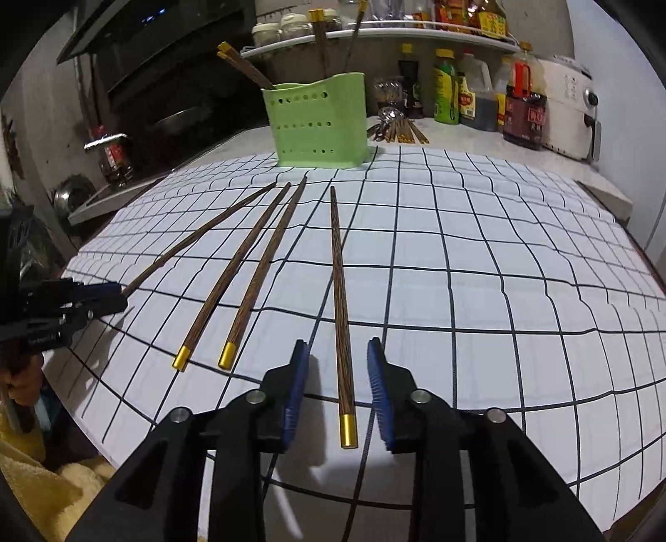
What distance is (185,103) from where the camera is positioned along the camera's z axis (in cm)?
70.5

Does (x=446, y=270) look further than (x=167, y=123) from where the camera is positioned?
No

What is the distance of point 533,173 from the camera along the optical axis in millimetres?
312

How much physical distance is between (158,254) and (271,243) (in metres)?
0.143

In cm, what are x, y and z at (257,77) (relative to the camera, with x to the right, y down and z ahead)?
(-11.2, -29.5, 26.6)

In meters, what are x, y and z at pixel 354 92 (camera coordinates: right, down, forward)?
(0.024, -0.252, 0.268)

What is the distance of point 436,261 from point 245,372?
0.146 m

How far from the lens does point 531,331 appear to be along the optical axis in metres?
0.123

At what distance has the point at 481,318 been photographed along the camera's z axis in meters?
0.136

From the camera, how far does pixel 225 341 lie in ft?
0.480

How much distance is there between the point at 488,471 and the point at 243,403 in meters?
0.071

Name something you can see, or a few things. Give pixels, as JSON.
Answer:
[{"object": "stove", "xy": [104, 196]}, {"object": "white appliance", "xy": [570, 113]}]

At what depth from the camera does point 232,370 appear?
131 mm

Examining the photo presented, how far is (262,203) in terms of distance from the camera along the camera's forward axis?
277 millimetres

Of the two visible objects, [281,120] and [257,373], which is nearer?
[257,373]

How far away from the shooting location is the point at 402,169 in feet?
0.966

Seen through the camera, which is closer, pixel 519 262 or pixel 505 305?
pixel 505 305

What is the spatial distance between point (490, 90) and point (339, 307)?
2.461ft
